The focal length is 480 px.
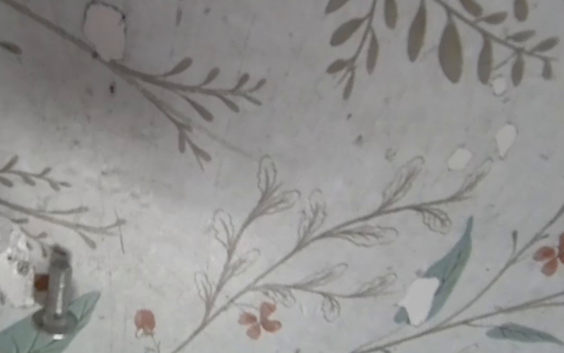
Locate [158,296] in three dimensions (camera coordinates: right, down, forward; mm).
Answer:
(-33, 30, 127)

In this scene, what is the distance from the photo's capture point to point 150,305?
0.417 ft

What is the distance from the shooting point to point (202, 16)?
9.8 centimetres

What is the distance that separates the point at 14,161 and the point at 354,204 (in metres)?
0.085

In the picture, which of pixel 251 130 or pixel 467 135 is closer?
pixel 251 130

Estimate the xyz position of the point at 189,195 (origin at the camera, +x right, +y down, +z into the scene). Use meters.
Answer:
(-0.023, 0.004, 0.117)

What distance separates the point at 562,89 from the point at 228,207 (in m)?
0.084

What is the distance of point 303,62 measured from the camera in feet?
0.366

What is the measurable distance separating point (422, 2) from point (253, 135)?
0.044m

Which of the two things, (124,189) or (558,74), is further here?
(558,74)

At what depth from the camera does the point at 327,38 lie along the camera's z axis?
0.364 feet

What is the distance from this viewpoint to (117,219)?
0.112 meters

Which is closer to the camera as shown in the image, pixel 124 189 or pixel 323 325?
pixel 124 189

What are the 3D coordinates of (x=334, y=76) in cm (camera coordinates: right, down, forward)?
(1.0, -2.1, 11.6)

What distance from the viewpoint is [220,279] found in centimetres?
13.2

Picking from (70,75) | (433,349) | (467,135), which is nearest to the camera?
(70,75)

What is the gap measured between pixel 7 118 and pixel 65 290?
4.6cm

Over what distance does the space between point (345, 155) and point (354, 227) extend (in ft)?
0.069

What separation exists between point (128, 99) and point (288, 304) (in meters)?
0.073

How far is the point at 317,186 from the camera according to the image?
0.129 metres

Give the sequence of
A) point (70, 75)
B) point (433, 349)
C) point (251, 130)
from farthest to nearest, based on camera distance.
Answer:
point (433, 349) > point (251, 130) > point (70, 75)

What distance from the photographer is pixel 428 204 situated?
0.471 ft

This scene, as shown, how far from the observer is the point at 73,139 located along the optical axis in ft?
0.325
